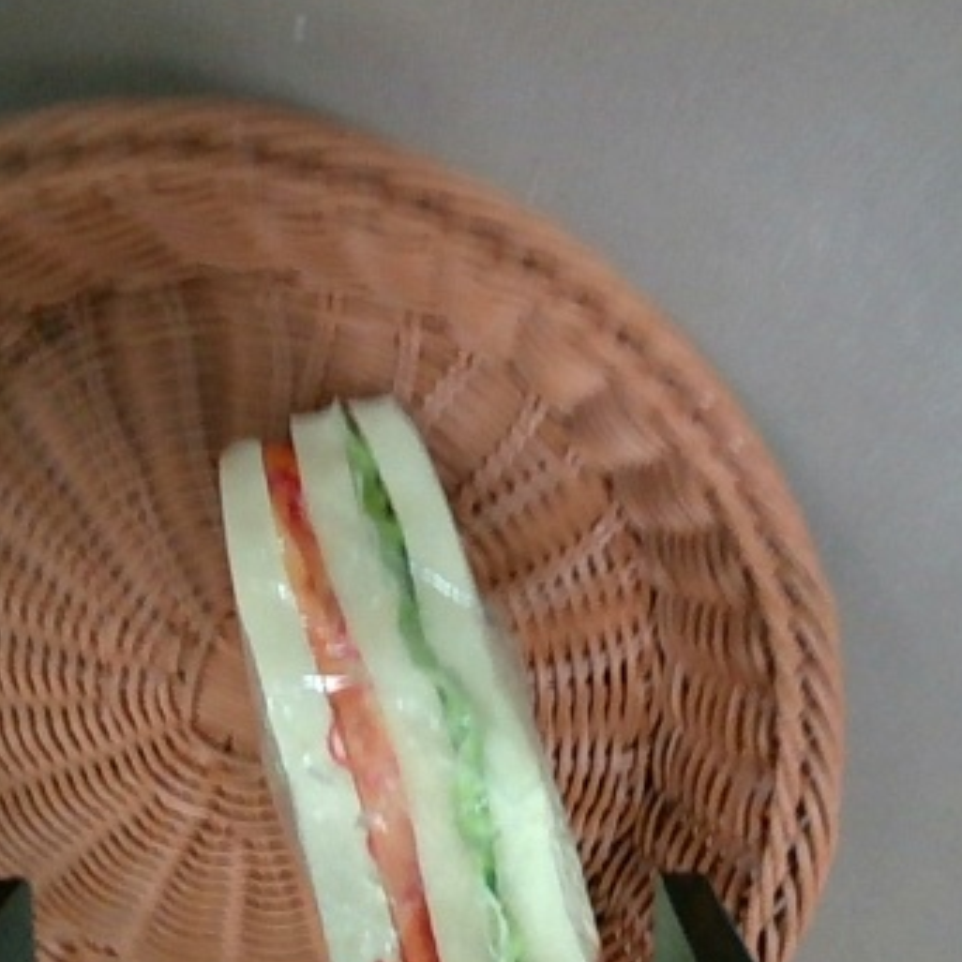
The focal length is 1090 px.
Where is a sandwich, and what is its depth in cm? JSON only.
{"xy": [420, 797], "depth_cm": 20.1}
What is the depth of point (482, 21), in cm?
26.2
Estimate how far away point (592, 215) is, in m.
0.272
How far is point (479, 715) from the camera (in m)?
0.213
